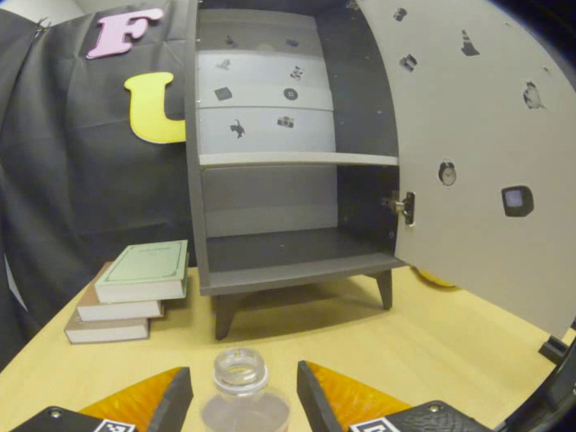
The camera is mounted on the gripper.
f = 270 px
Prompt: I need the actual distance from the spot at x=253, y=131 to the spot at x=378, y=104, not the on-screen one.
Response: 32.1 cm.

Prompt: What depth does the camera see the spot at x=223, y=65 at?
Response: 59.1 cm.

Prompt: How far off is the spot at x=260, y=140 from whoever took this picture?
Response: 65.0 cm.

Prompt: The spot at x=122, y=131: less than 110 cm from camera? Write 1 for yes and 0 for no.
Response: 1

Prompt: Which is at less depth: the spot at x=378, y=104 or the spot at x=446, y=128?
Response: The spot at x=446, y=128.

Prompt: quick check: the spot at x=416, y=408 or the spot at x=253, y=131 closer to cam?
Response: The spot at x=416, y=408.

